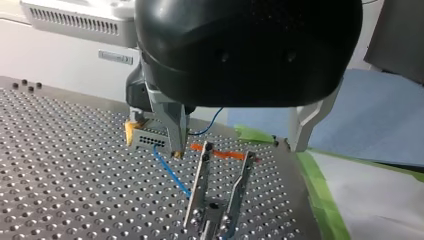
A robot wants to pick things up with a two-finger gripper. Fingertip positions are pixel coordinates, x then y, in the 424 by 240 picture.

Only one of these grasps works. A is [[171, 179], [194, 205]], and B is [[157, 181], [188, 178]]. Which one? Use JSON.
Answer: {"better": "B", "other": "finger_hits_object"}

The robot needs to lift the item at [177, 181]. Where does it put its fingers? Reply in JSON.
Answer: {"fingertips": [[161, 180], [182, 177]]}

